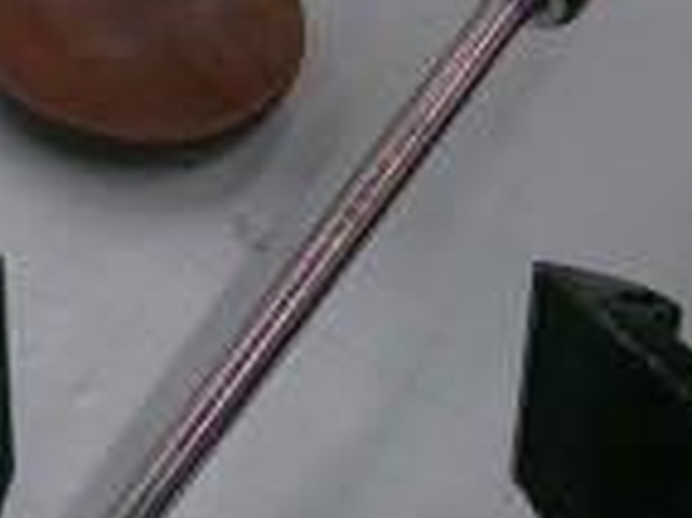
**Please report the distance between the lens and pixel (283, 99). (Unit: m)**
0.212 m.

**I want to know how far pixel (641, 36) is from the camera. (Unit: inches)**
11.0 in.

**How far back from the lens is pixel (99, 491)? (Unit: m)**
0.163 m.

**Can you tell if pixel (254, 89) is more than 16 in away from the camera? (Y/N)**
N.

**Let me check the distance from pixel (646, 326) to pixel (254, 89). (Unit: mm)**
129 mm.

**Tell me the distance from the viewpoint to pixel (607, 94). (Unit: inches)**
10.3 in.

